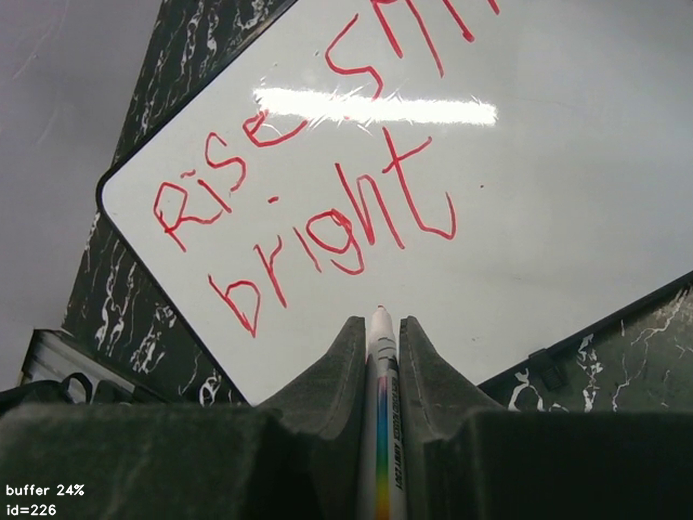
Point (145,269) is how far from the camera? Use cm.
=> ~39.6 centimeters
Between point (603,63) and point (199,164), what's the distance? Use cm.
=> ~28.1 centimeters
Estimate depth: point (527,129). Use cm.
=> ~28.7 centimeters
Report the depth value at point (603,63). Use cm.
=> ~26.6 centimeters
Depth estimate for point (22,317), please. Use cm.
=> ~78.7 centimeters
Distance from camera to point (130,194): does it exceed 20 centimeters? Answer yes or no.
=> yes
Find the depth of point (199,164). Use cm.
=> ~36.0 centimeters
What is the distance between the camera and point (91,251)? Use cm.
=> ~77.5 centimeters
